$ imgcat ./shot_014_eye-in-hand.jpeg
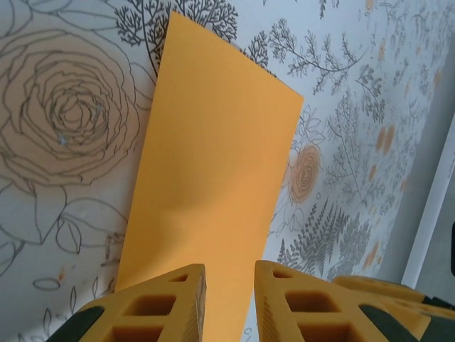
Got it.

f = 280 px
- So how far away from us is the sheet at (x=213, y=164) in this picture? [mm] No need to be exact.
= 115
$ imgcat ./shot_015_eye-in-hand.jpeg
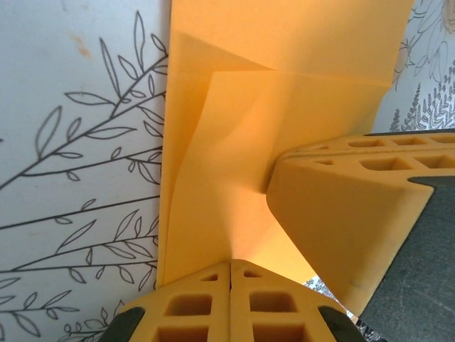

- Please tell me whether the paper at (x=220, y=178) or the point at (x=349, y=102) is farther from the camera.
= point at (x=349, y=102)
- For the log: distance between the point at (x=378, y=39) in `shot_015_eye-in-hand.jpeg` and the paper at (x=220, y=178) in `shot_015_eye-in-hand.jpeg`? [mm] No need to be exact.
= 76
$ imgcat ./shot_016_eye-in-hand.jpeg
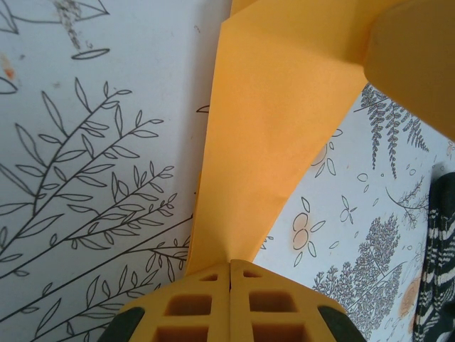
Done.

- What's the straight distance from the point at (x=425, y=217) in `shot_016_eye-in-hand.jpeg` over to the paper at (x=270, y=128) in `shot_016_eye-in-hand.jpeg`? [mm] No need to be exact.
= 181
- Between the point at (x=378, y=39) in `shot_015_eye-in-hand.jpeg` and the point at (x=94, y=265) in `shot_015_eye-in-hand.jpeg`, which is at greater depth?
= point at (x=378, y=39) in `shot_015_eye-in-hand.jpeg`
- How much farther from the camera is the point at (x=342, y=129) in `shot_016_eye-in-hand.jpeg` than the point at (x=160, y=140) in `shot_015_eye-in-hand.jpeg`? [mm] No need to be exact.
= 58
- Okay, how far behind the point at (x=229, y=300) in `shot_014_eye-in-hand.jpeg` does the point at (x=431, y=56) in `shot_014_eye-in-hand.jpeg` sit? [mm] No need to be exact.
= 251
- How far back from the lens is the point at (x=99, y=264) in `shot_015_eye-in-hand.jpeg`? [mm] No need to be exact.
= 63
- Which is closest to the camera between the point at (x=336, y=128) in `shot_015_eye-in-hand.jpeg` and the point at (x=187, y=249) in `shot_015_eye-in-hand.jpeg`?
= point at (x=187, y=249) in `shot_015_eye-in-hand.jpeg`
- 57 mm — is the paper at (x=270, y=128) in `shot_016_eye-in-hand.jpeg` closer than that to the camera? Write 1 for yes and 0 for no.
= 0
